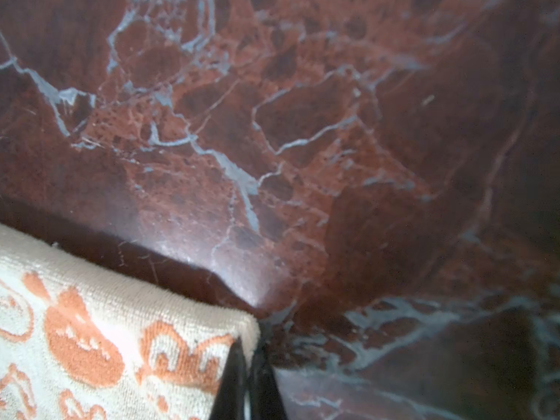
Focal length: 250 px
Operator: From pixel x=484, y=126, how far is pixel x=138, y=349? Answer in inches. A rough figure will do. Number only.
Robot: 5
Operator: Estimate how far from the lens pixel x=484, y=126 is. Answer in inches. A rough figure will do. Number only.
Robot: 3
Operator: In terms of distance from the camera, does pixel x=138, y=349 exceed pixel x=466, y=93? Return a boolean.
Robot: true
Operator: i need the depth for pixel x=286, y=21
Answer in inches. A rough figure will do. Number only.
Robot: 3
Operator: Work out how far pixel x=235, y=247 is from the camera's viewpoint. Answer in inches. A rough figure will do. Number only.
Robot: 3
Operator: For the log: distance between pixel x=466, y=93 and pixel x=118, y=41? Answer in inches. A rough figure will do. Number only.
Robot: 4
